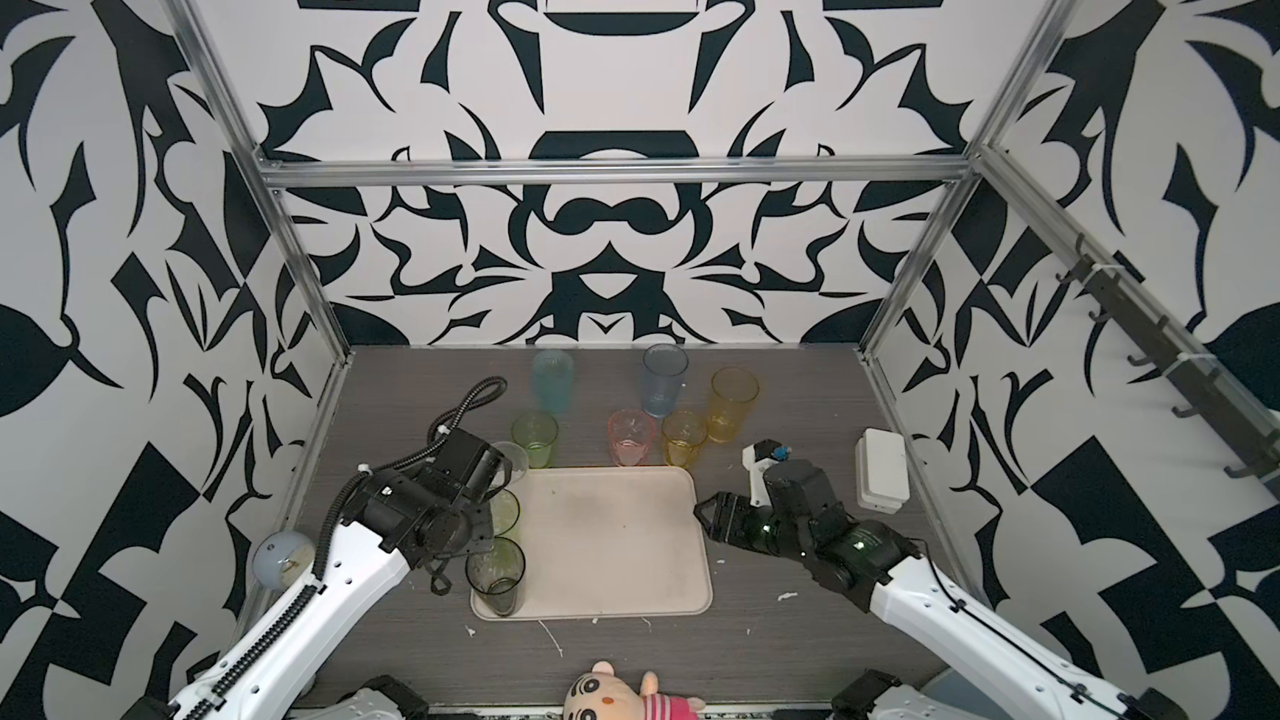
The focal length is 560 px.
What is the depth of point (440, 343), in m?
1.284
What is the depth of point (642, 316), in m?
1.237
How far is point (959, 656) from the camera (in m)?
0.490
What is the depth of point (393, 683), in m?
0.688
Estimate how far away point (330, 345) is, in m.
1.247
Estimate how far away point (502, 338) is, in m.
1.263
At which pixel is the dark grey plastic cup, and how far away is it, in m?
(496, 575), 0.875 m
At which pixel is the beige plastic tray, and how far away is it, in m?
(599, 544), 0.948 m
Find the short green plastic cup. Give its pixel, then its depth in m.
(536, 432), 1.046 m
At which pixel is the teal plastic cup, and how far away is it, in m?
(552, 368), 1.101 m
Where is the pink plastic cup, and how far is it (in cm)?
(631, 432), 98.7 cm
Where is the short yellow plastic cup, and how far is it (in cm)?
(685, 432), 104.1 cm
